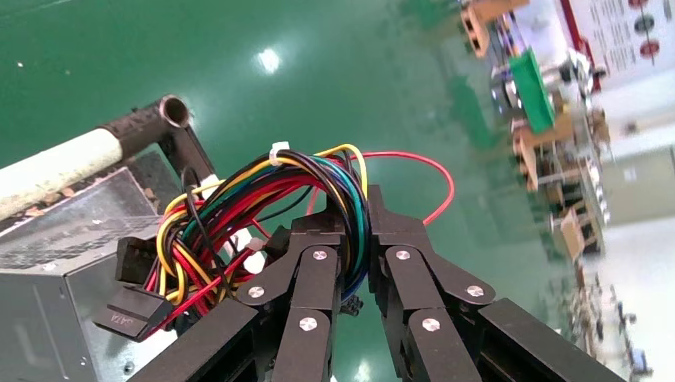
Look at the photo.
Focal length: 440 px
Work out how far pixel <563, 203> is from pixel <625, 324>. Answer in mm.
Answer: 2076
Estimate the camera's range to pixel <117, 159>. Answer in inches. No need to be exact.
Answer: 13
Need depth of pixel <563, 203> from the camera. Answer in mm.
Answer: 7164
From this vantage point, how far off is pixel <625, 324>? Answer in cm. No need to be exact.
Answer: 687
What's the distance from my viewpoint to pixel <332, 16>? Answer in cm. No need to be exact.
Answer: 251
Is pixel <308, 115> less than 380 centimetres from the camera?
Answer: Yes
